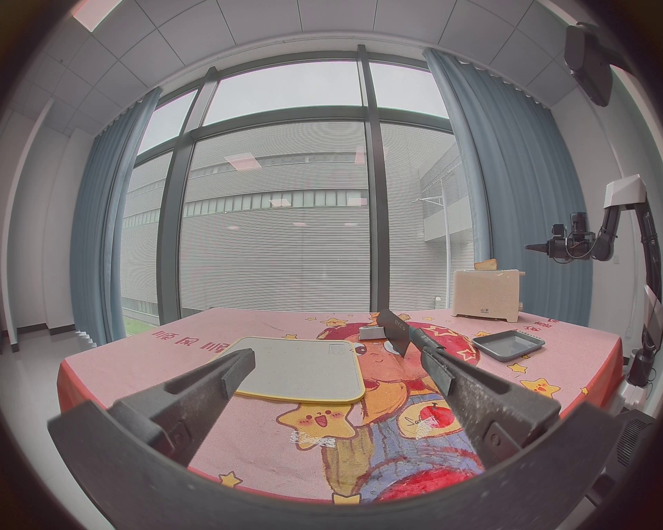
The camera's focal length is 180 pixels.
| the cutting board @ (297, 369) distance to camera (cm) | 26.7 |
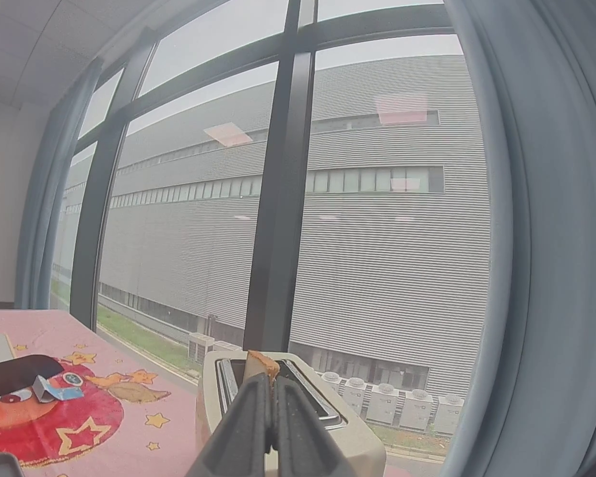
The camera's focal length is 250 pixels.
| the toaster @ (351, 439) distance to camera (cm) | 14.6 |
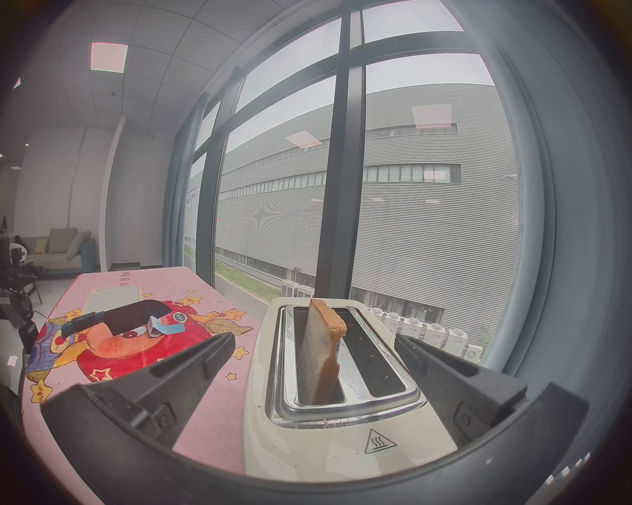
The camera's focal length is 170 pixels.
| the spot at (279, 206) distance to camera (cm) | 93.4 |
